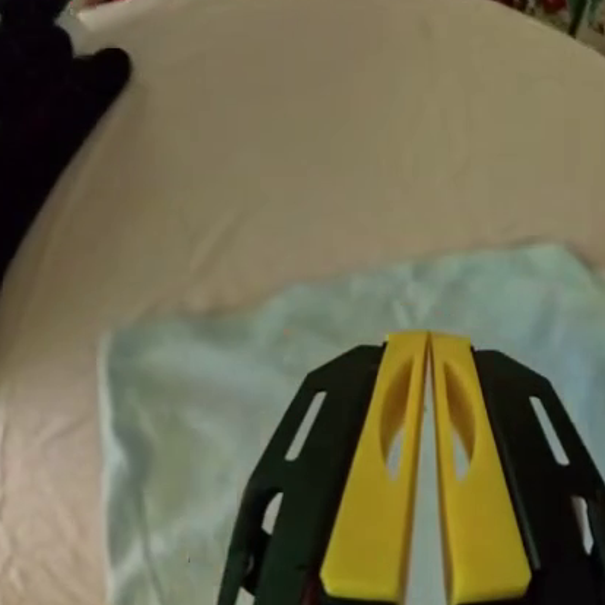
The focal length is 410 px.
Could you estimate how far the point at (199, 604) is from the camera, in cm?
18cm.
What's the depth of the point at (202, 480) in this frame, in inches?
8in.
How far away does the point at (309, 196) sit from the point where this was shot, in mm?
257mm.
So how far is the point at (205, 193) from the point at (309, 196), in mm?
72mm.
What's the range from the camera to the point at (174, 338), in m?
0.24m.
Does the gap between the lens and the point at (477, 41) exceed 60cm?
No.
